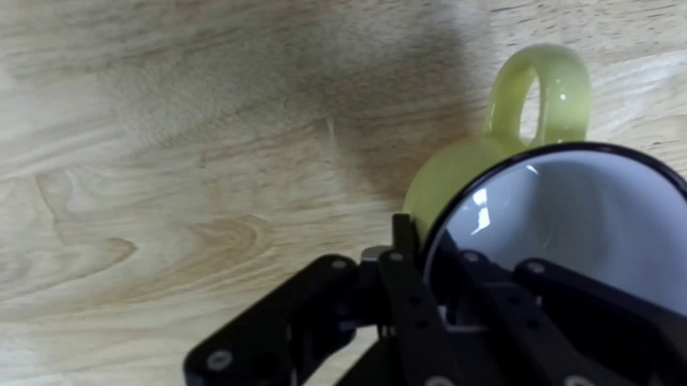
Depth-wise, the surface at (171, 227) exceeds the surface at (180, 44) by 38 mm.
The depth at the surface at (656, 222) is 145 mm.
Looking through the camera, the surface at (256, 328) is about 94 mm away.
Between the surface at (156, 239) and the surface at (604, 17), the one lying at greater depth is the surface at (156, 239).
The depth at the surface at (82, 43) is 227 mm.
The distance separating the surface at (180, 44) and the surface at (156, 239) is roughly 127 mm.
